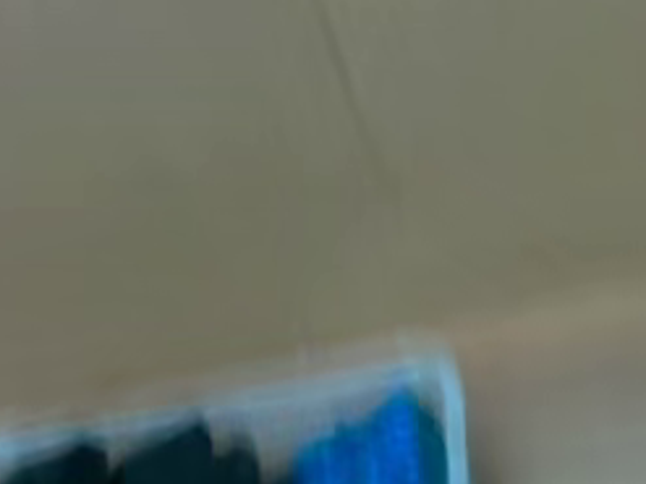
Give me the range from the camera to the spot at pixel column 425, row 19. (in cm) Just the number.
57.7
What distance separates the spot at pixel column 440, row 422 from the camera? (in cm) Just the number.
56.4
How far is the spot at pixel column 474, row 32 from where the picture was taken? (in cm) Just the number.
58.2
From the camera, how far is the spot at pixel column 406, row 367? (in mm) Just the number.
587
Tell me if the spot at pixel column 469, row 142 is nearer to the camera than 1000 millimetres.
yes
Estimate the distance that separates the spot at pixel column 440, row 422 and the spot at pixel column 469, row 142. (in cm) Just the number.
21.5
